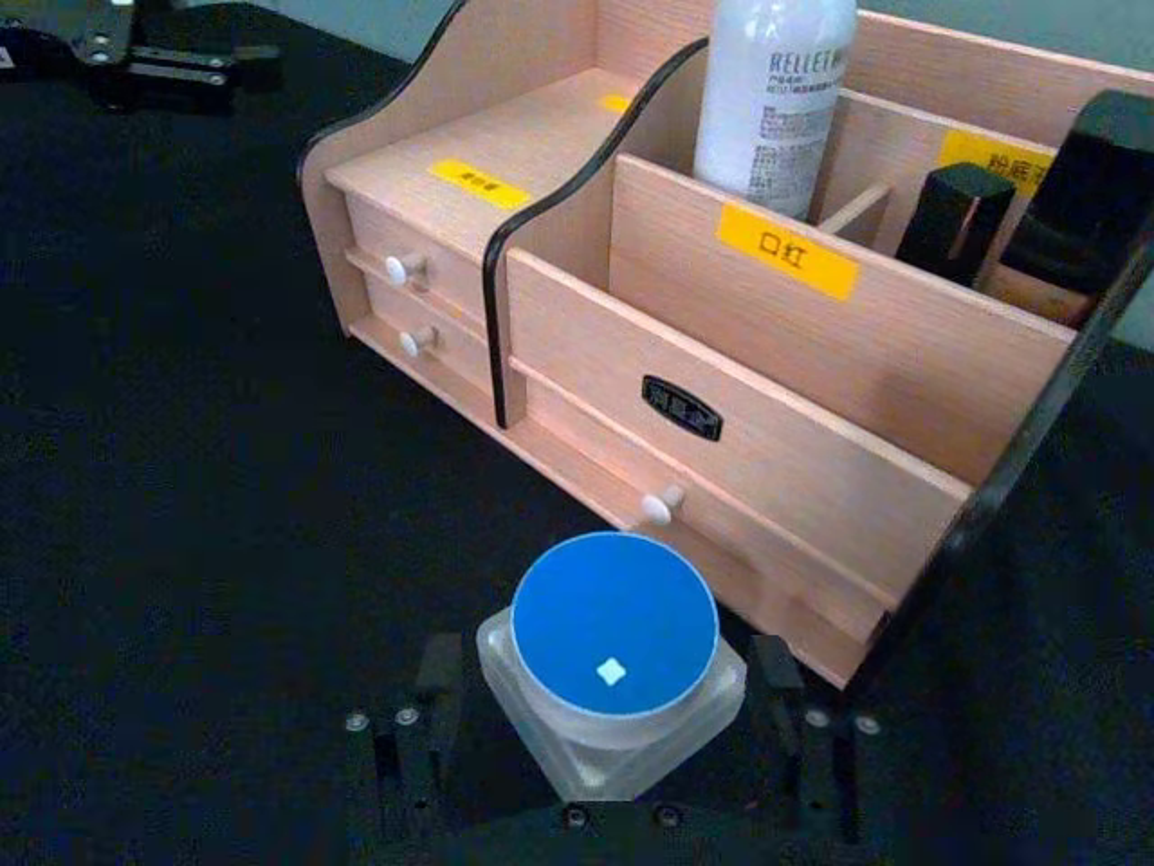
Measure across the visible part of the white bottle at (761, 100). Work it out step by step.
True size ~ 4.3 cm
Edge pixels: (704, 93), (834, 111)
Apparent size = sqrt((834 - 704)**2 + (111 - 93)**2) = 131 px
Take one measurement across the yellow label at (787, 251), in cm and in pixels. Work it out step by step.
True size ~ 4.9 cm
Edge pixels: (721, 218), (853, 284)
Apparent size = sqrt((853 - 721)**2 + (284 - 218)**2) = 148 px
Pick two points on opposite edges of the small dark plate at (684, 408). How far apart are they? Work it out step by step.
True size ~ 3.0 cm
Edge pixels: (642, 381), (720, 433)
Apparent size = sqrt((720 - 642)**2 + (433 - 381)**2) = 94 px
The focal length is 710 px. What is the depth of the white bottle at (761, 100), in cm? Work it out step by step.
Distance from the camera = focal length * true size / apparent size = 710 * 4.3 / 131 = 23.3 cm
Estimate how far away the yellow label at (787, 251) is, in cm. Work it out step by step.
Distance from the camera = focal length * true size / apparent size = 710 * 4.9 / 148 = 23.5 cm
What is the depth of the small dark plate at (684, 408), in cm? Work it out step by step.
Distance from the camera = focal length * true size / apparent size = 710 * 3.0 / 94 = 22.7 cm
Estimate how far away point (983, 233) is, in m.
0.21
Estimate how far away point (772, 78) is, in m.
0.22
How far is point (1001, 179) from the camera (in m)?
0.21
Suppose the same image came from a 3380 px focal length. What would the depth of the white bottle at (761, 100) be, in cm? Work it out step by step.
Distance from the camera = focal length * true size / apparent size = 3380 * 4.3 / 131 = 110.9 cm
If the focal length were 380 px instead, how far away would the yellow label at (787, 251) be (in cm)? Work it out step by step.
Distance from the camera = focal length * true size / apparent size = 380 * 4.9 / 148 = 12.6 cm
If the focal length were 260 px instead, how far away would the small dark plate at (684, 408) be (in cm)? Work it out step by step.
Distance from the camera = focal length * true size / apparent size = 260 * 3.0 / 94 = 8.3 cm
